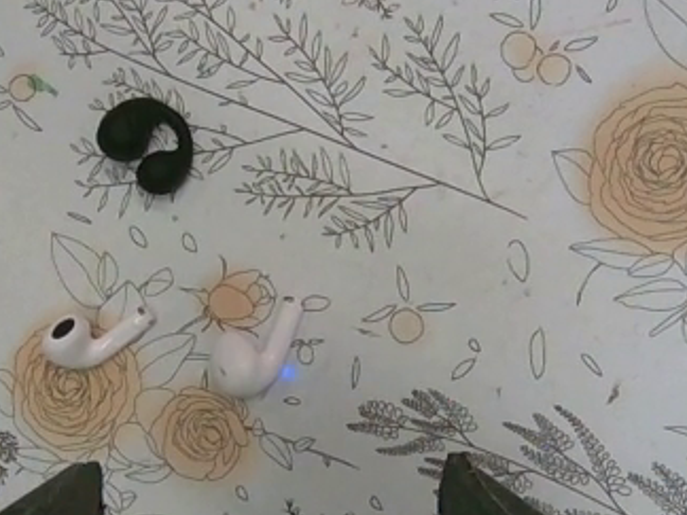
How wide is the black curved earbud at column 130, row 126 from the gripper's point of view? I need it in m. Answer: 0.018 m.
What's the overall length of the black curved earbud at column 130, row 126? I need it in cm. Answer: 2.7 cm.
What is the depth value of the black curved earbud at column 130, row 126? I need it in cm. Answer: 22.6 cm.
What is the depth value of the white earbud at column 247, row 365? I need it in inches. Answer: 8.7 in.
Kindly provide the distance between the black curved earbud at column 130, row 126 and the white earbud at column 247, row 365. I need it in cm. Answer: 7.2 cm.
